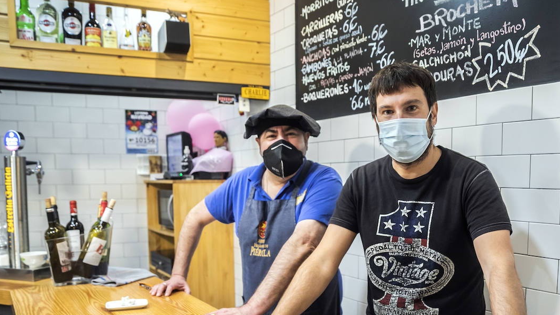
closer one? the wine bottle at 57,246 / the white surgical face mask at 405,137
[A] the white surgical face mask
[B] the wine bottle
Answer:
[A]
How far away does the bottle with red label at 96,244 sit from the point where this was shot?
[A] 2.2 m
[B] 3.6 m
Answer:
[A]
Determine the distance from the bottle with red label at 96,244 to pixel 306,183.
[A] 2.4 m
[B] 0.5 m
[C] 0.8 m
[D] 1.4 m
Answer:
[C]
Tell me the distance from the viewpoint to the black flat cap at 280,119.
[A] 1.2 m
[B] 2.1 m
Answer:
[B]
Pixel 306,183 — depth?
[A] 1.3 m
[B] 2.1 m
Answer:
[B]
